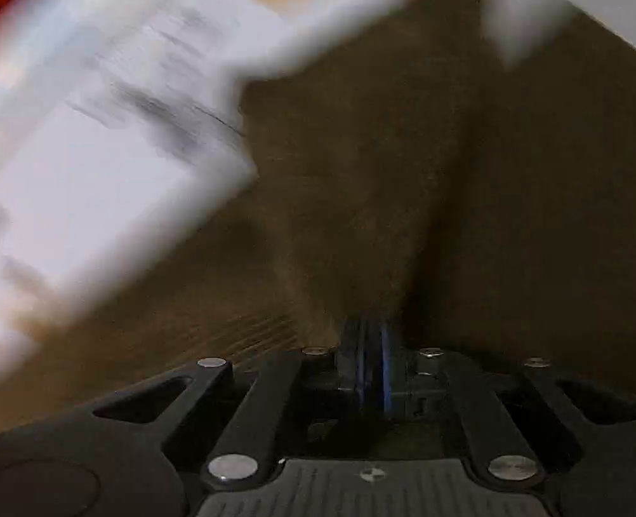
### Taking depth into account, what's the distance between pixel (593,262) and pixel (49,65) (inches)? Roughly is fine.
about 26 in

### Quick one: depth of pixel (221,4) (inches)? Roughly is fine.
about 17 in

### How much deeper does pixel (141,36) sit in the image than pixel (593,262) (inches)? Roughly is fine.
about 10 in

### Estimate the distance from the camera to pixel (545,289). Use inches. Roughly is fine.
about 9 in

### Distance from camera to pixel (49,65) minus distance to pixel (439,98): what is it (inches)? Roughly is fine.
about 10 in

### What depth does the camera see pixel (585,359) at (inches)? Roughly is fine.
about 9 in

### Tell me the distance between pixel (545,289) and pixel (221,4). Use inches. Roughly is fine.
about 17 in

